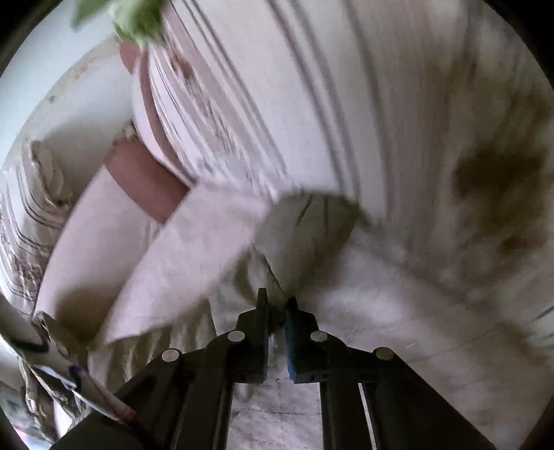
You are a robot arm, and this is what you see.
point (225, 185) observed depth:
15.2 inches
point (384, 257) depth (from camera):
7.3 inches
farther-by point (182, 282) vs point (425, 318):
8.1 inches
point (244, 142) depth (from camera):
8.1 inches
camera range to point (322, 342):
2.8 inches
